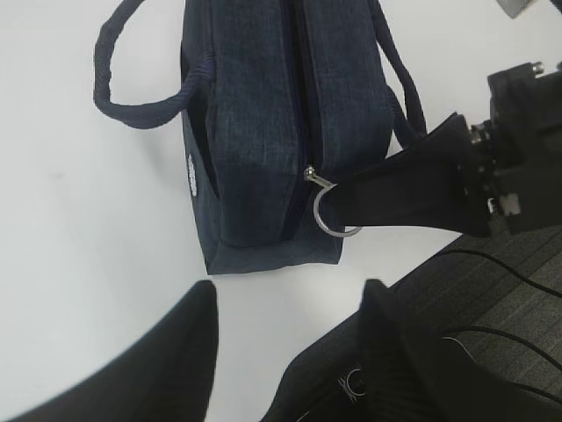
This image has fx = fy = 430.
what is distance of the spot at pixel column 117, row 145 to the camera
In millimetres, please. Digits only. 444
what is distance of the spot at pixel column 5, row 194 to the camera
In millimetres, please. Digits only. 412
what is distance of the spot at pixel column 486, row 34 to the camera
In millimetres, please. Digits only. 550
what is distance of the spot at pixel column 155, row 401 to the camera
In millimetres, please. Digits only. 67
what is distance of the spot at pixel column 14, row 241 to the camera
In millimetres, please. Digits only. 397
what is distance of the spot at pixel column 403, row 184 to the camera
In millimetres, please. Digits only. 212
